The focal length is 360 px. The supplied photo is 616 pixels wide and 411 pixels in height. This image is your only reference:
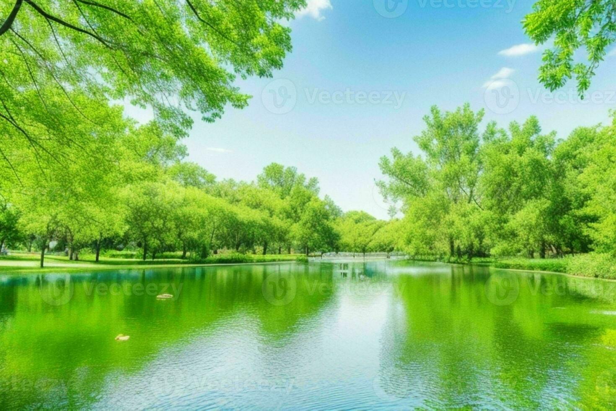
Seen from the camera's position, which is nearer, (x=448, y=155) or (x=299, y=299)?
(x=299, y=299)

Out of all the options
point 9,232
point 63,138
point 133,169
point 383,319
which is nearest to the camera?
point 63,138

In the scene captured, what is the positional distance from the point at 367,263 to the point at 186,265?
2947 cm

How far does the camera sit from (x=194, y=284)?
26703mm

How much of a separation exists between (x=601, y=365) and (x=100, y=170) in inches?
684

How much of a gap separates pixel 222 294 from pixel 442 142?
43565 mm

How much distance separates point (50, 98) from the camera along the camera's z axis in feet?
39.7

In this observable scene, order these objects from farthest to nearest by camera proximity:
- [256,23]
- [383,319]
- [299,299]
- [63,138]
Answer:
[299,299], [383,319], [63,138], [256,23]

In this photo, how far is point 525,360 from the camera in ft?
33.6

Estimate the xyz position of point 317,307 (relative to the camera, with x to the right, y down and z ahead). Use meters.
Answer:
(0.46, 5.21, 18.42)

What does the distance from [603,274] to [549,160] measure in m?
22.4

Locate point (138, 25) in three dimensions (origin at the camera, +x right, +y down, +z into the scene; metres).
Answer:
(-4.06, -4.32, 8.62)

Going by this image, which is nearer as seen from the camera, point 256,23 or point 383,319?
point 256,23

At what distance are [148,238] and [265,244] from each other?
26.7m

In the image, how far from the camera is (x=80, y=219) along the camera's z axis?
85.6 ft

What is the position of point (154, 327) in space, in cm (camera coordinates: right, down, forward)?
(-590, 468, 1380)

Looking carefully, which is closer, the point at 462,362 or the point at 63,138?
the point at 462,362

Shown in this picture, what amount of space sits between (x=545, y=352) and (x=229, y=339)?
1002 centimetres

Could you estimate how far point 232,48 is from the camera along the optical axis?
928 cm

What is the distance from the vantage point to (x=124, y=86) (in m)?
10.5

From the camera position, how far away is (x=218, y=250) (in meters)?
68.2

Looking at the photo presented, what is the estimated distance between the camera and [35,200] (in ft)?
50.8

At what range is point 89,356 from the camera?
10.3 m
